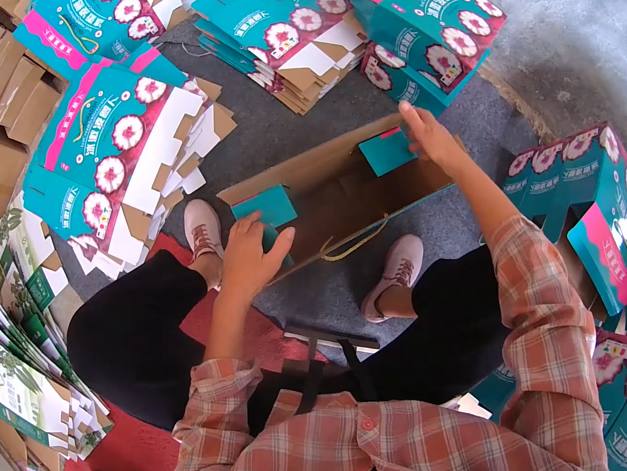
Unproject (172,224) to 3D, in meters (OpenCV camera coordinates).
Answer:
(-0.393, -0.030, 0.730)

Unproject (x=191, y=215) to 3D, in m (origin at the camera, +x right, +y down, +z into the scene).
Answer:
(-0.312, -0.052, 0.688)

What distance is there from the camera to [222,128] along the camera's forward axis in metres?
0.705

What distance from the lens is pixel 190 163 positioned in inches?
27.17

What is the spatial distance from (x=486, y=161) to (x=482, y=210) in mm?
648

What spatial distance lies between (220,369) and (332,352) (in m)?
0.449

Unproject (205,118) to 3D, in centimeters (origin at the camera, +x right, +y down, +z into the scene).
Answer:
(-28.6, -30.9, 67.7)

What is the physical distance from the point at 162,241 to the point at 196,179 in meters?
0.197

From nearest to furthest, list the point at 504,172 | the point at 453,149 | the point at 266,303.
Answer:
the point at 453,149 → the point at 266,303 → the point at 504,172

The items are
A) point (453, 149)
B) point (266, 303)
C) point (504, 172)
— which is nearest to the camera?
point (453, 149)

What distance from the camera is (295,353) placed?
0.709 metres

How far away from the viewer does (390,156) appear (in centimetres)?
47.1

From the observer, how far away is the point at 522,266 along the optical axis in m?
0.245

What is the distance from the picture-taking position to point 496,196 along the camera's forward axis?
0.961 ft

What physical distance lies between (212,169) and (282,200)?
366 millimetres

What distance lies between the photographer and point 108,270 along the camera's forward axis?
25.44 inches

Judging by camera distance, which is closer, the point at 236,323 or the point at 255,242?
the point at 236,323

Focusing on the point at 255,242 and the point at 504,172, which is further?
the point at 504,172

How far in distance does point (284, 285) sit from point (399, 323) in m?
0.326

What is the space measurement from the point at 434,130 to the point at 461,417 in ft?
1.156

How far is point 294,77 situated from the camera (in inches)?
26.59

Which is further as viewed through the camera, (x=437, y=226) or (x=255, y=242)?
(x=437, y=226)

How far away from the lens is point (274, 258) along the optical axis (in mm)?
373
